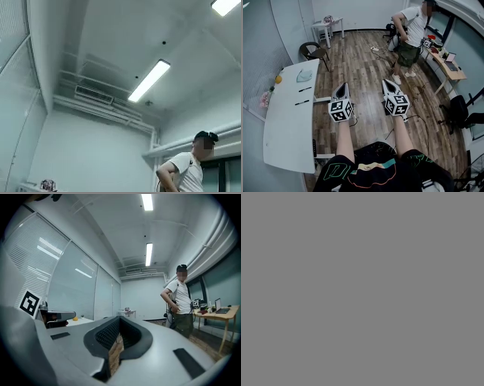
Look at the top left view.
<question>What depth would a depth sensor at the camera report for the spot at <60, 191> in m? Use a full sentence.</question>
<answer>In this image, the depth of the spot at <60, 191> is roughly 2.03m.</answer>
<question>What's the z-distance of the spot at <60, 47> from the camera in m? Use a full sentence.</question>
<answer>Along the camera's viewing axis, the spot at <60, 47> is 2.65m out.</answer>
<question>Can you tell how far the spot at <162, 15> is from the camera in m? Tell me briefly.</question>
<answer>The depth of the spot at <162, 15> is 2.08m.</answer>
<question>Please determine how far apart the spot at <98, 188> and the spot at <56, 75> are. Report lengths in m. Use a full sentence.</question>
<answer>Going straight from the spot at <98, 188> to the spot at <56, 75> covers 2.76m.</answer>
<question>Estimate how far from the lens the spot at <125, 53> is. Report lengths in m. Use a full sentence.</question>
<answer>The distance between the lens and the spot at <125, 53> is 2.80m.</answer>
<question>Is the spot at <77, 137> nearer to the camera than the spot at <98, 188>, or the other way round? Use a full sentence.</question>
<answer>In the depth comparison of the spot at <98, 188> and the spot at <77, 137>, the closer one is the spot at <98, 188>.</answer>
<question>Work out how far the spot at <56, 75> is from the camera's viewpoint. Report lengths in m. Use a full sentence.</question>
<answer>Seen from the camera, the spot at <56, 75> lies at a depth of 3.04m.</answer>
